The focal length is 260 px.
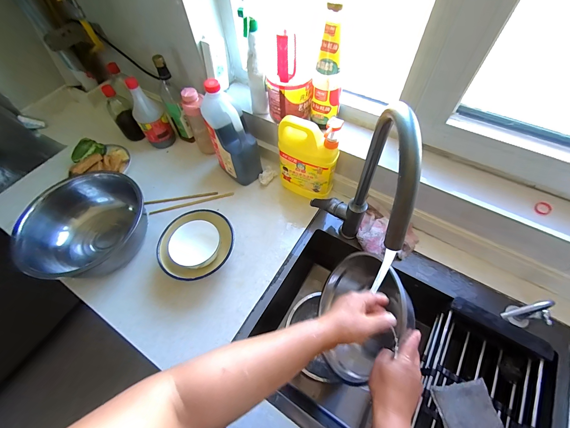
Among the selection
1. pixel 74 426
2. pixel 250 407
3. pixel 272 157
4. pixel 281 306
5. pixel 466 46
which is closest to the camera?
pixel 74 426

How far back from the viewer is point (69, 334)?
137.8cm

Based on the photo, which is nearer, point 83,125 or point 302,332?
point 302,332

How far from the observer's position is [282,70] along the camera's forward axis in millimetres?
562

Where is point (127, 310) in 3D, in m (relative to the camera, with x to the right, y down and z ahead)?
(-0.355, 0.217, 0.587)

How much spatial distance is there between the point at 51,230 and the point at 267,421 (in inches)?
27.15

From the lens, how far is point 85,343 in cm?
141.8

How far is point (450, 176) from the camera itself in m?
0.62

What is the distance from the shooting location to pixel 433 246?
0.66 meters

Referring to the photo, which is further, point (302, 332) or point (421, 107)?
point (421, 107)

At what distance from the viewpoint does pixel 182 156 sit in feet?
2.84

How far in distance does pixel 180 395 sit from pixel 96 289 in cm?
46.8

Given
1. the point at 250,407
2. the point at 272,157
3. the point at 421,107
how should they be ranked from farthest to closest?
the point at 272,157 → the point at 421,107 → the point at 250,407

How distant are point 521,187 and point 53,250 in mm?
1128

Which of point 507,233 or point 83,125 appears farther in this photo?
point 83,125

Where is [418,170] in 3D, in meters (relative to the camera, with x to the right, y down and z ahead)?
(0.143, -0.047, 0.280)

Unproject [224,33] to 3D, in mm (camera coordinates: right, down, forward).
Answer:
(-166, -492, 712)

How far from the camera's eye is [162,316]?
1.944 ft

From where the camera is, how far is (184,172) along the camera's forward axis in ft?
2.77

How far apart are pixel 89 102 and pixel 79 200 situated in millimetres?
595

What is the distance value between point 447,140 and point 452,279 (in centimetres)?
32.1

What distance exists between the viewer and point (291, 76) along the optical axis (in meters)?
0.59

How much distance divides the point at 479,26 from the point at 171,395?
0.66 m
